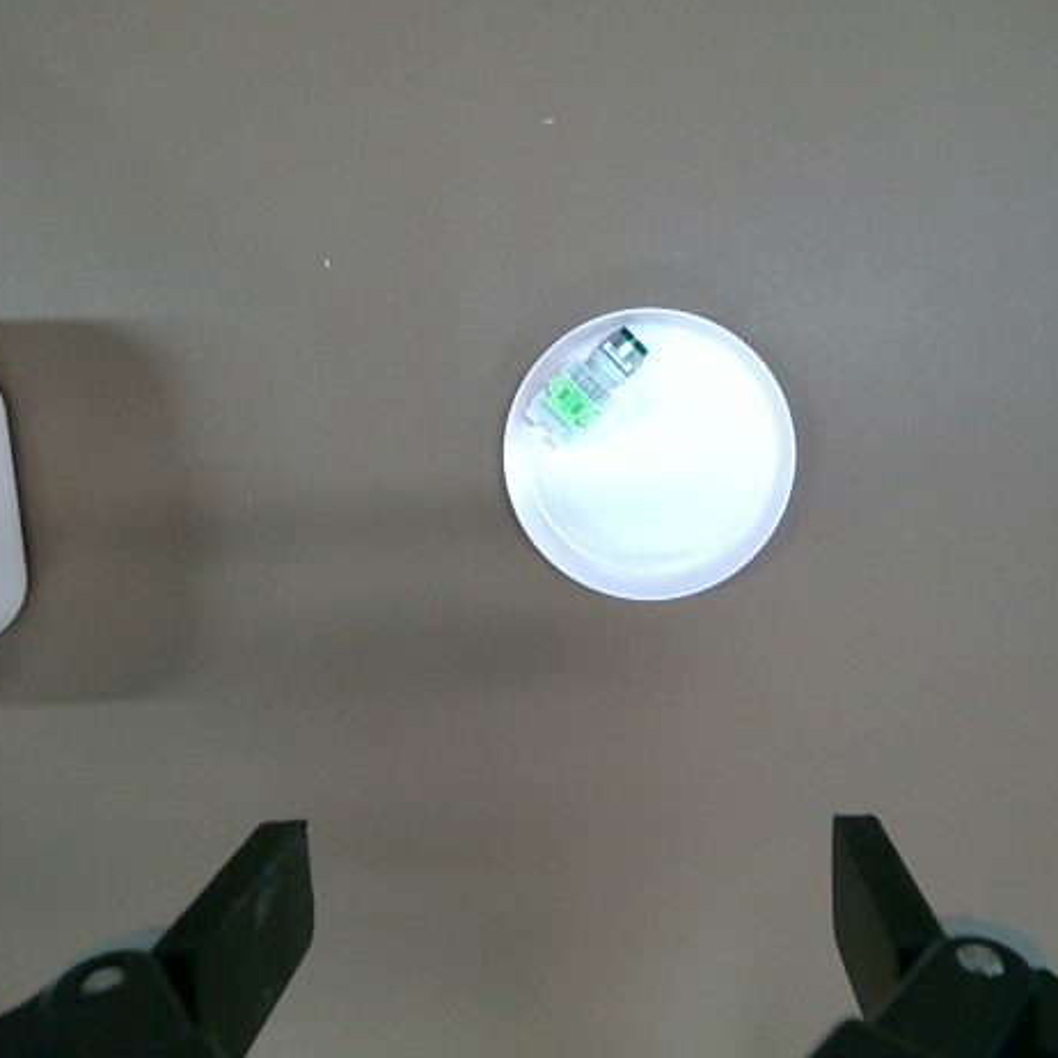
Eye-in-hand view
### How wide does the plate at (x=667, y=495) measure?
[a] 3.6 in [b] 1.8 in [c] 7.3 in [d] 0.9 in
c

